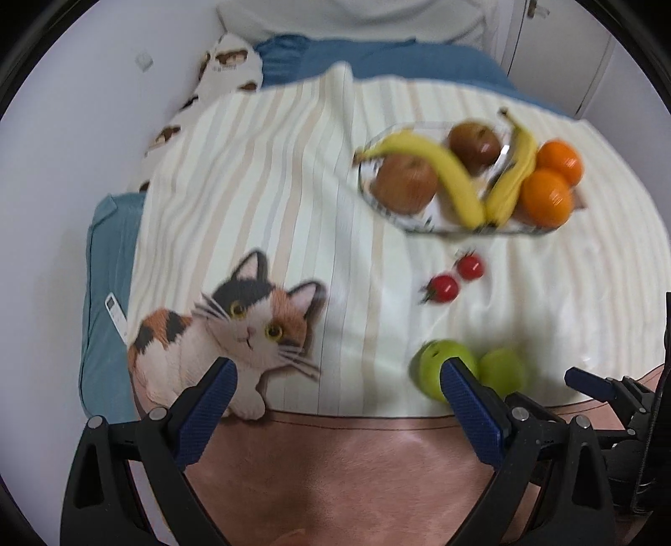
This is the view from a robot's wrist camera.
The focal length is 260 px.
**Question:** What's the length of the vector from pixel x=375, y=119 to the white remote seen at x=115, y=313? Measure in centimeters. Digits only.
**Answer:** 73.3

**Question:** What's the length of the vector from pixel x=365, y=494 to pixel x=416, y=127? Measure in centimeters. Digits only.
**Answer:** 41.4

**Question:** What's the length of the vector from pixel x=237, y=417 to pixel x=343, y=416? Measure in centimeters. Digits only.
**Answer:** 9.7

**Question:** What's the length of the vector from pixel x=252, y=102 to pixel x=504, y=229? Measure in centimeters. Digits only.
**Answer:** 42.2

